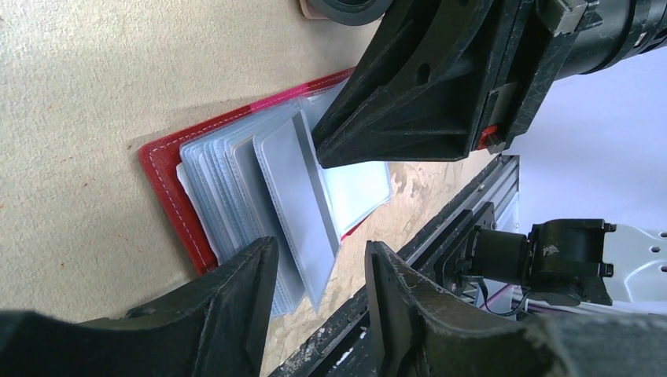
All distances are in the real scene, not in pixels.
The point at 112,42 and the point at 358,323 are 0.237 meters apart.
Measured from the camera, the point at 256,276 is 0.114 meters away.
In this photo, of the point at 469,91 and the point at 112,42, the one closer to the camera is the point at 112,42.
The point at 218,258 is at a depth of 0.148 meters.
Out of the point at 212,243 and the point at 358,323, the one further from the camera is the point at 358,323.
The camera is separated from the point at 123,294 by 0.130 meters.
